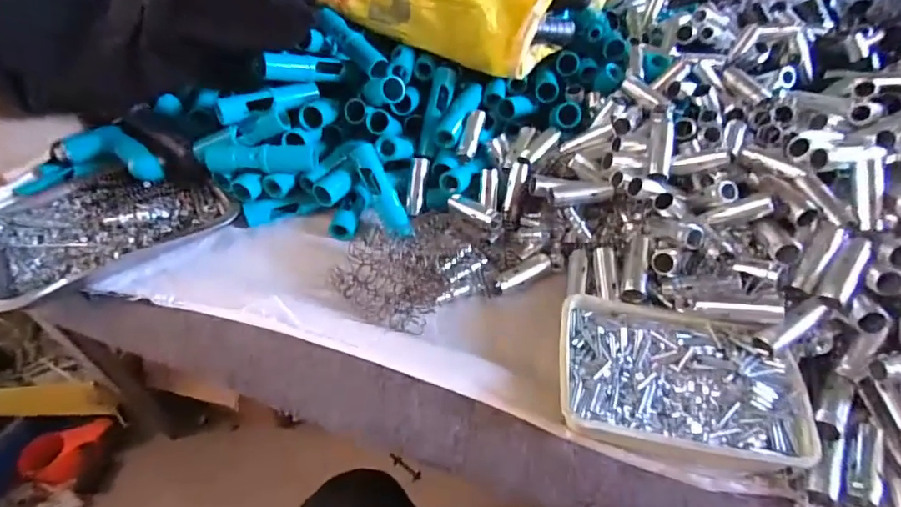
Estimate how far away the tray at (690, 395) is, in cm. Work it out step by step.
Edges: (560, 362), (814, 416)
Real size ≈ 23.1 cm
Apparent size = √((814 − 560)² + (416 − 362)²) = 260 px
Focal length ≈ 490 px
Depth = focal length × real size / apparent size = 490 × 23.1 / 260 = 43.5 cm
